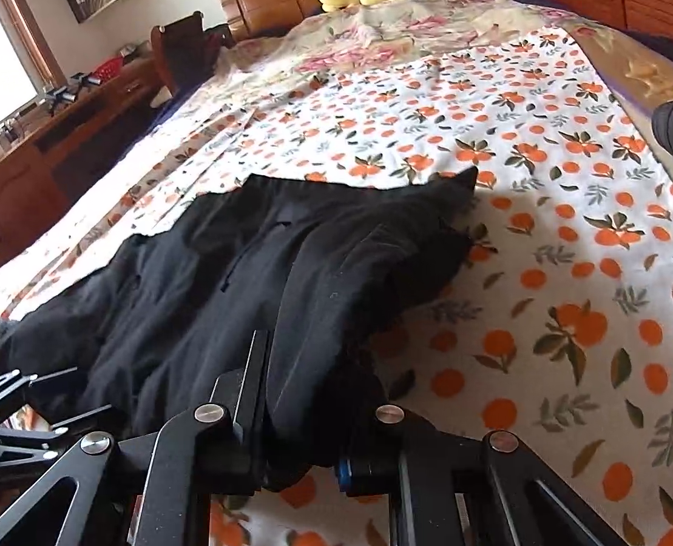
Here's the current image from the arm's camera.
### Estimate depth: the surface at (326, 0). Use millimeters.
Approximately 1323 millimeters.

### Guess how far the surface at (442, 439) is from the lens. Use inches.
It's about 3.0 inches away.

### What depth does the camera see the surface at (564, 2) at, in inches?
The surface at (564, 2) sits about 35.8 inches away.

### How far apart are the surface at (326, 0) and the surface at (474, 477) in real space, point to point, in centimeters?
They're about 172.8 centimeters apart.

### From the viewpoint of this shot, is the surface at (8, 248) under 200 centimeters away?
yes

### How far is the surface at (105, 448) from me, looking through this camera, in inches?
That's 2.4 inches.

